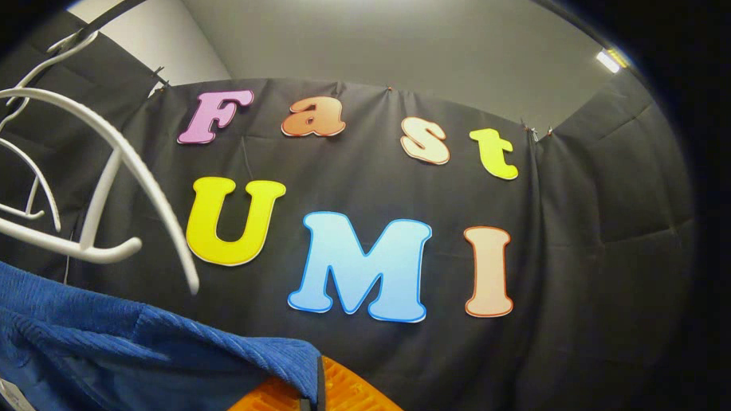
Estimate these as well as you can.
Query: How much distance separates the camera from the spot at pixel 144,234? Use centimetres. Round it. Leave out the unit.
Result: 56
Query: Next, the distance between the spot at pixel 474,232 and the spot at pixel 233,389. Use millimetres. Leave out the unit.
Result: 702
